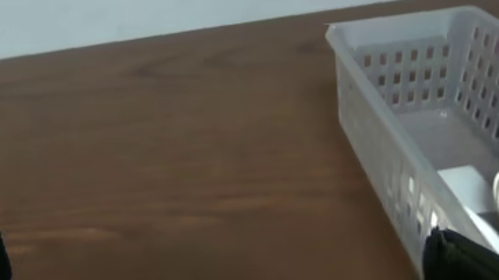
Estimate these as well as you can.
Robot, how far forward along the gripper's pointing direction is the container at column 461, row 96 from your fingertips in cm? Number only. 27.7
To grab the container at column 461, row 96, do I steer left or right? right
